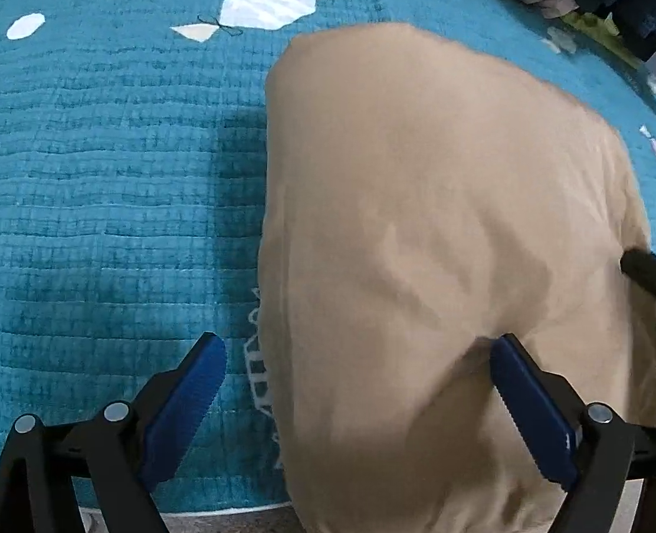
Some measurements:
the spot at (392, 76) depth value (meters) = 0.13
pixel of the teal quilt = (64, 190)
